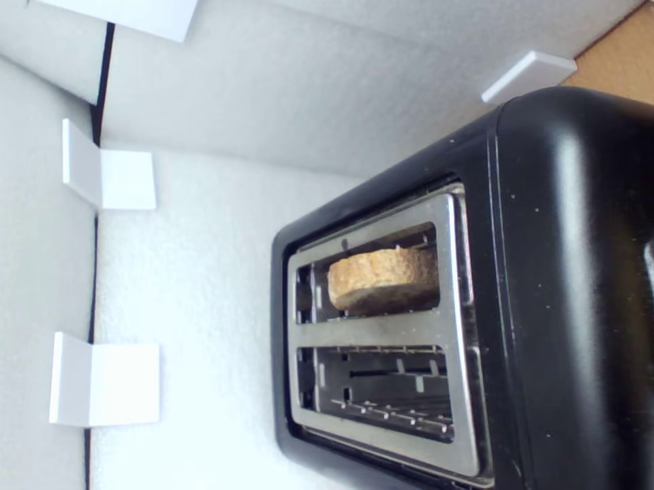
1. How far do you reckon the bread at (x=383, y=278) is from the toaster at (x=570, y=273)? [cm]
10.6
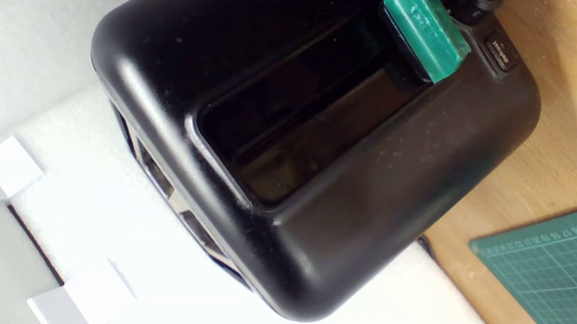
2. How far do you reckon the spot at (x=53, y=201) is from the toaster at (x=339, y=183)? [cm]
43.5
